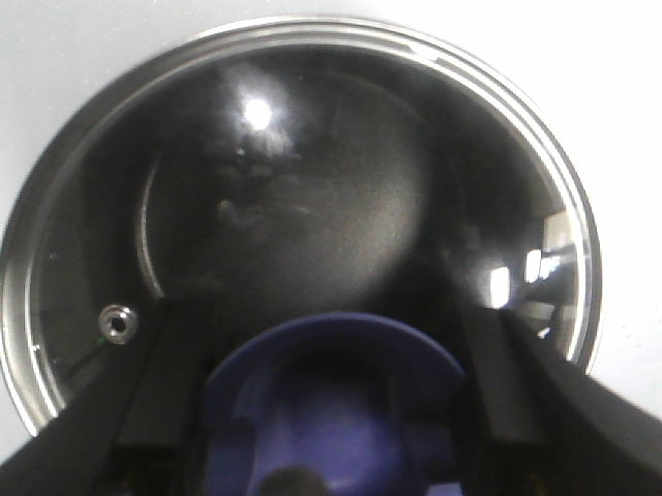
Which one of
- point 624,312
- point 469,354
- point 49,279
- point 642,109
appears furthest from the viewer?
point 624,312

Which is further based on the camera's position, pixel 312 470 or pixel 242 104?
pixel 242 104

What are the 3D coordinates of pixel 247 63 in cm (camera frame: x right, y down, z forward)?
(-3.2, -6.2, 19.6)

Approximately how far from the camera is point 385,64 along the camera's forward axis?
0.19 metres

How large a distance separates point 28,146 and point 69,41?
47 millimetres

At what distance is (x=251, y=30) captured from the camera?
0.622 ft

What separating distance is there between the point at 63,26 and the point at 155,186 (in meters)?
0.07

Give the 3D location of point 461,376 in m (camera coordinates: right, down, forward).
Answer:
(0.025, 0.029, 0.098)

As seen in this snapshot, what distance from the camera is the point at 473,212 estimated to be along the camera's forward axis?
21.9cm

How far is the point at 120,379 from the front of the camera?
0.08 m

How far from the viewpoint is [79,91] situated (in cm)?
20.9

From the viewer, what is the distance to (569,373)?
0.08 m

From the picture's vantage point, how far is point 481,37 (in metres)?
0.22

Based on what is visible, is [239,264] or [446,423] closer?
[446,423]

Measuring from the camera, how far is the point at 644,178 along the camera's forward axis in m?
0.24

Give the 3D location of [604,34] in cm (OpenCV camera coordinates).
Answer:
(11.9, -8.3, 22.4)

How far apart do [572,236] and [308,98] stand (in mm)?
115

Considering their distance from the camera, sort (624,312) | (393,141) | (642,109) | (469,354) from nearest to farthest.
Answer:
(469,354) < (393,141) < (642,109) < (624,312)

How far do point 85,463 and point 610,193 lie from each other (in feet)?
0.81

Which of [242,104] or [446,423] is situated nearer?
[446,423]

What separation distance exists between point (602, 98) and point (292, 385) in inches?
7.93

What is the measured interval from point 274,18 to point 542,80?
120mm

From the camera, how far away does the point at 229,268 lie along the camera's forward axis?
221mm
